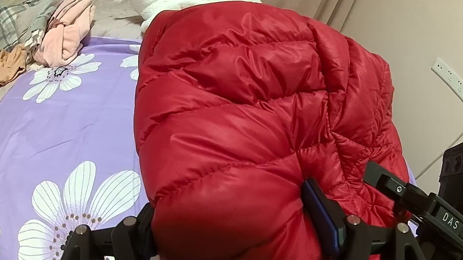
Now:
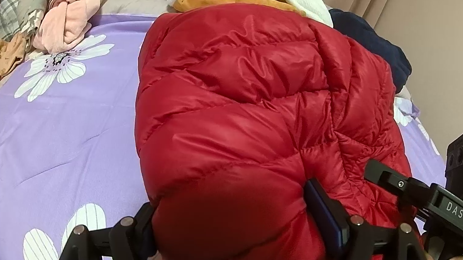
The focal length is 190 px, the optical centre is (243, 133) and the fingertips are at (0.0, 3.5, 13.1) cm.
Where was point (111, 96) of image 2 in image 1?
[101, 99]
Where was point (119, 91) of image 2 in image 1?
[106, 96]
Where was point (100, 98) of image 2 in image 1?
[93, 101]
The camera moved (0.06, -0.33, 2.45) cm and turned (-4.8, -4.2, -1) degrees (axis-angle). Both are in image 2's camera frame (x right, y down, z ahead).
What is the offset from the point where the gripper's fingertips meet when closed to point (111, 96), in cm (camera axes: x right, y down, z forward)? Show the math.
Match in image 1: (101, 99)
Lens distortion: too large to triangulate
Estimated depth ≈ 20.5 cm
Right of the camera ≈ -17.6 cm
Down from the camera ≈ -5.0 cm
Offset = (right, down, depth) − fingertips = (-17.6, -5.0, 20.5) − (0.0, 3.5, 13.1) = (-17.6, -8.5, 7.4) cm
Between the fingers? no
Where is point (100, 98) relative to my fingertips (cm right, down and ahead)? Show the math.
Match in image 1: (93, 101)
Lens distortion: too large to triangulate
Estimated depth ≈ 19.8 cm
Right of the camera ≈ -19.1 cm
Down from the camera ≈ -4.7 cm
Offset = (right, down, depth) − fingertips = (-19.1, -4.7, 19.8) − (0.0, 3.5, 13.1) = (-19.1, -8.2, 6.7) cm
Between the fingers? no
